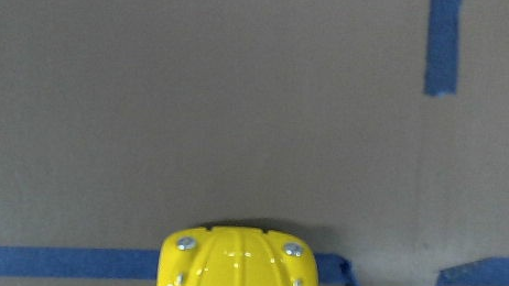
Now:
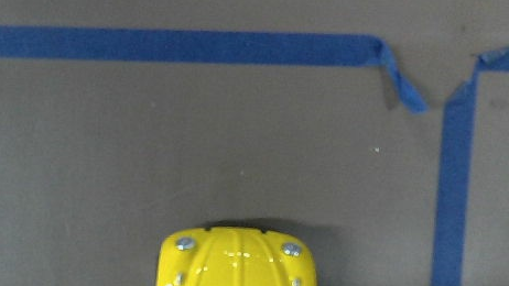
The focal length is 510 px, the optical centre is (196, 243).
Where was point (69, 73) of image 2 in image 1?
[46, 284]
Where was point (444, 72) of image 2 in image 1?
[408, 282]
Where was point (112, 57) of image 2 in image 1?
[87, 270]
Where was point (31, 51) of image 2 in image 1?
[8, 264]
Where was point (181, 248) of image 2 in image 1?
moved
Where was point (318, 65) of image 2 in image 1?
hidden
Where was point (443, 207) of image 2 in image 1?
out of view
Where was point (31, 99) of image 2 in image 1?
out of view
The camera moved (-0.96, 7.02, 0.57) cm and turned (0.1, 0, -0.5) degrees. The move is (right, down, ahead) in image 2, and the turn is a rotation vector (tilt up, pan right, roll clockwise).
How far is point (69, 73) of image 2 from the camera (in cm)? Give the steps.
Same point in image 1: (46, 284)
Lens distortion: small
With the camera's turn undone = (46, 284) rotated by (-0.1, 0, 0.5) degrees = (46, 284)
Shift in y = 284 - 73 = 211 px
Pixels from centre = 284 - 243 = 41 px
Depth = (focal length * move down - pixels from centre * move ahead) / shift = (510 * 7.02 - 41 * 0.57) / 211 = (3580.2 - 23.37) / 211 = 3556.83 / 211 = 16.9 cm
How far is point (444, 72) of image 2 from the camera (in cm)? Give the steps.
Same point in image 1: (408, 282)
Lens distortion: small
With the camera's turn undone = (408, 282) rotated by (-0.1, 0, 0.5) degrees = (408, 285)
Shift in y = 285 - 72 = 213 px
Pixels from centre = 285 - 243 = 42 px
Depth = (focal length * move down - pixels from centre * move ahead) / shift = (510 * 7.02 - 42 * 0.57) / 213 = (3580.2 - 23.94) / 213 = 3556.26 / 213 = 16.7 cm
